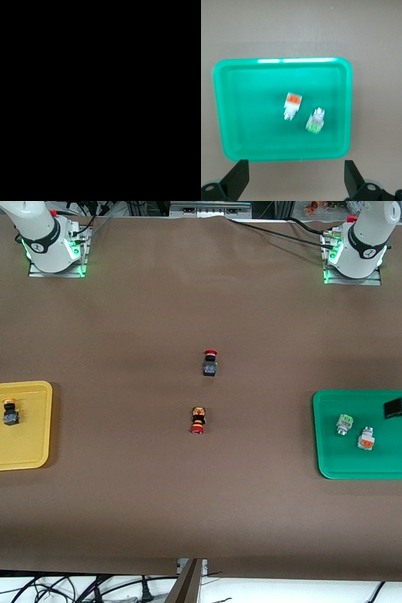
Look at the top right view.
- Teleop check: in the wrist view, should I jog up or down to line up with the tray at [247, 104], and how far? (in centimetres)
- 3.3cm up.
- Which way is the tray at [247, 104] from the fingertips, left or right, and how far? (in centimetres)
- 14.6cm to the left.
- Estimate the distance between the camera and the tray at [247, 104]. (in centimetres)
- Around 42.2cm.
